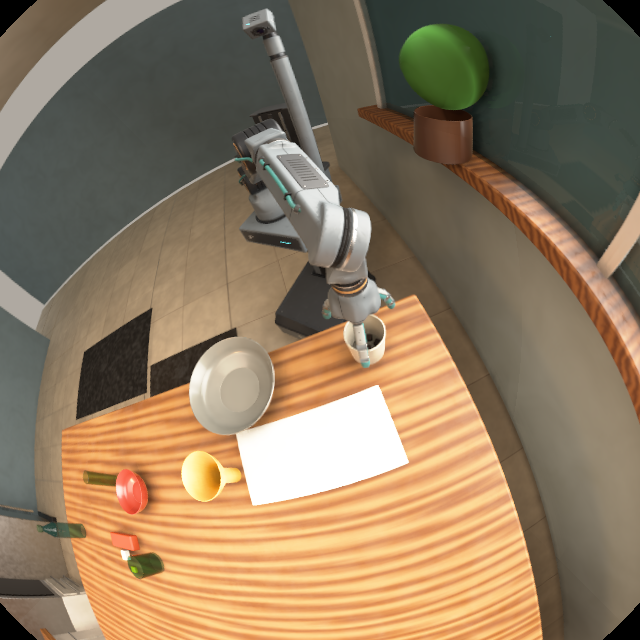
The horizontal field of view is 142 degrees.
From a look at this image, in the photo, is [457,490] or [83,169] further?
[83,169]

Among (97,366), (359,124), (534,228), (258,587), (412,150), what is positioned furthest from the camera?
(97,366)

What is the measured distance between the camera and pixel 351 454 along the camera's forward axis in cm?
47.0

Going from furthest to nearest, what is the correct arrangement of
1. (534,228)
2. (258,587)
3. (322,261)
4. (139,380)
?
1. (139,380)
2. (534,228)
3. (258,587)
4. (322,261)

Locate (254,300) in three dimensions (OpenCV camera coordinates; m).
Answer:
(-0.514, -0.153, 1.972)

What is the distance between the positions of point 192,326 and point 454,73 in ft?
7.53

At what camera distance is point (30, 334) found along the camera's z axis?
8.468 feet

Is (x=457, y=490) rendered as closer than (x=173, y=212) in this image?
Yes

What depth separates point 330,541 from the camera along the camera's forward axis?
387 mm

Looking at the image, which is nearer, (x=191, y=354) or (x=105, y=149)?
(x=191, y=354)

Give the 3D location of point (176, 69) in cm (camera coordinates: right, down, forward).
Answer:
(-218.2, -381.0, 211.6)

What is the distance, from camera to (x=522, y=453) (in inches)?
38.83

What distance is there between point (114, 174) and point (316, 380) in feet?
17.23

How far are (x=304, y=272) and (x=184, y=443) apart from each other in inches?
49.99

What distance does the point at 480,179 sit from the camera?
613 millimetres

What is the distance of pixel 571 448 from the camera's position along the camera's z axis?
1.968ft

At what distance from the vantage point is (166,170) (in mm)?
3499

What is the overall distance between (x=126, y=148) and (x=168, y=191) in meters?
1.24

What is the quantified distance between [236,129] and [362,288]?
4.62m

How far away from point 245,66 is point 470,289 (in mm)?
4437

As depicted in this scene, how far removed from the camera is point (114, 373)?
2.02 meters

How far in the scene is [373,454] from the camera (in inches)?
18.09

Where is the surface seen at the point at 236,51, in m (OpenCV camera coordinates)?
(-1.267, -4.074, 2.212)
